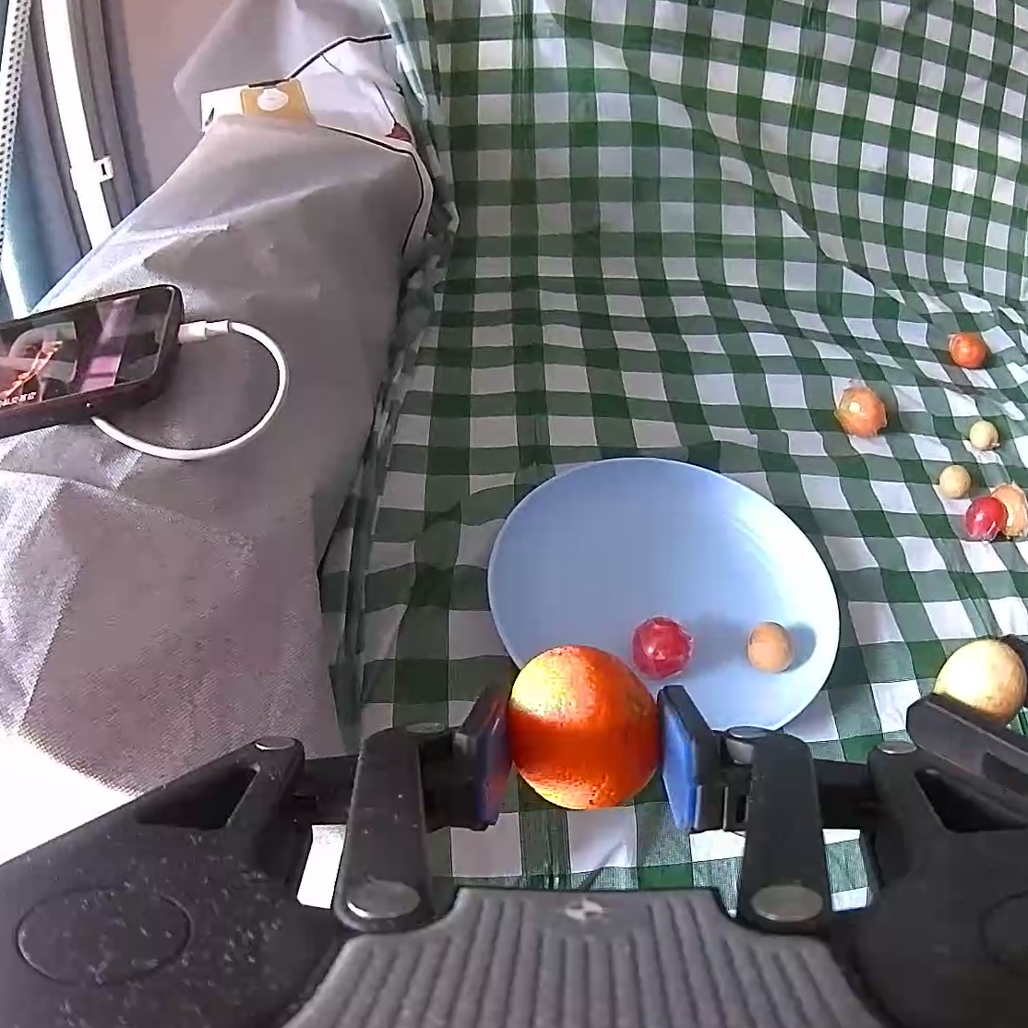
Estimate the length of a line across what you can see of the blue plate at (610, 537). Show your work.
True size: about 20.0 cm
Edge pixels: (499, 531), (839, 638)
Apparent size = sqrt((839 - 499)^2 + (638 - 531)^2) = 356 px
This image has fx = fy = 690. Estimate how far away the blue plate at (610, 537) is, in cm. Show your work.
Distance from the camera = focal length * true size / apparent size = 690 * 20.0 / 356 = 38.8 cm
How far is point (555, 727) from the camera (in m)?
0.13
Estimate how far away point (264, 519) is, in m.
0.25
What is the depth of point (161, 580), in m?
0.21
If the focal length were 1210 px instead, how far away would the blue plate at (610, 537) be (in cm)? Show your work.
Distance from the camera = focal length * true size / apparent size = 1210 * 20.0 / 356 = 68.0 cm
